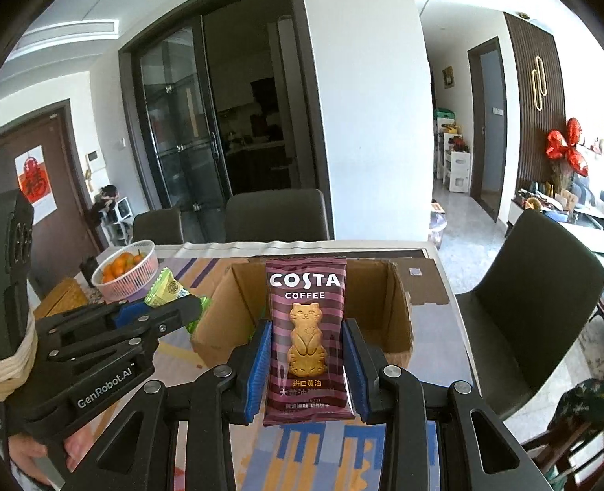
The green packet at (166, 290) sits 15.4 centimetres from the camera.
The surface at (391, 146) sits 116.3 centimetres from the camera.
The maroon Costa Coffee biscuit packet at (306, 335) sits 11.4 centimetres from the camera.
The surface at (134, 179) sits 169.2 centimetres from the camera.
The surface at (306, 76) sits 105.9 centimetres from the camera.
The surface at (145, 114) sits 145.7 centimetres from the camera.
